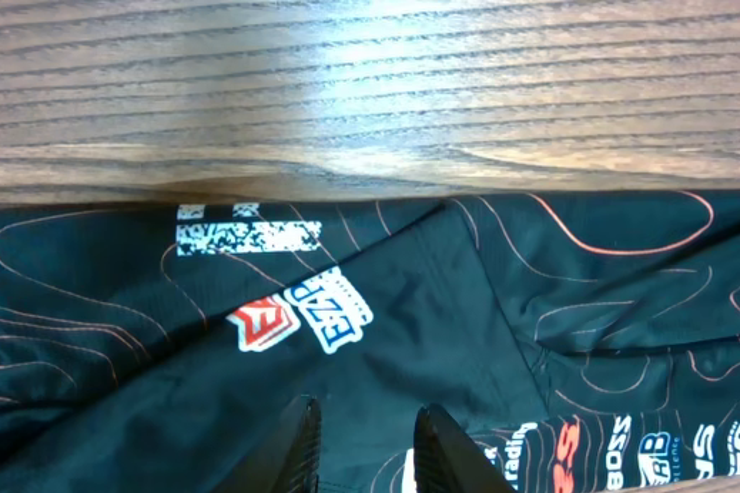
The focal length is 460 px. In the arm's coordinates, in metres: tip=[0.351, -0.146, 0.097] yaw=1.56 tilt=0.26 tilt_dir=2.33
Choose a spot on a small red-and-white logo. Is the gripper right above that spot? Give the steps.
Small red-and-white logo: at (265, 321)
Going straight down, the gripper lands at: (325, 285)
Error right in the picture ≈ -0.023 m
Error up in the picture ≈ -0.015 m
Picture right, in the arm's axes = (cos(yaw), sin(yaw)) = (cos(1.56), sin(1.56)) = (0.011, 1.000)
Picture up, in the arm's axes = (-sin(yaw), cos(yaw)) = (-1.000, 0.011)
Move = error right * picture right + error up * picture up = -0.023 * (0.011, 1.000) + (-0.015) * (-1.000, 0.011) = (0.015, -0.023) m
New position = tip + move = (0.351, -0.146) + (0.015, -0.023) = (0.366, -0.169) m
Length of the move = sqrt(0.015^2 + (-0.023)^2) = 0.027 m
Lined up (within 0.02 m)? 0.027 >= 0.02, so no
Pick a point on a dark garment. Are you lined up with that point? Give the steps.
Dark garment: at (602, 321)
Going straight down, the gripper lands at: (325, 285)
Error right in the picture ≈ 0.129 m
Error up in the picture ≈ -0.027 m
Picture right, in the arm's axes = (cos(yaw), sin(yaw)) = (cos(1.56), sin(1.56)) = (0.011, 1.000)
Picture up, in the arm's axes = (-sin(yaw), cos(yaw)) = (-1.000, 0.011)
Move = error right * picture right + error up * picture up = 0.129 * (0.011, 1.000) + (-0.027) * (-1.000, 0.011) = (0.028, 0.129) m
New position = tip + move = (0.351, -0.146) + (0.028, 0.129) = (0.379, -0.017) m
Length of the move = sqrt(0.028^2 + 0.129^2) = 0.132 m
Lined up (within 0.02 m)? 0.132 >= 0.02, so no
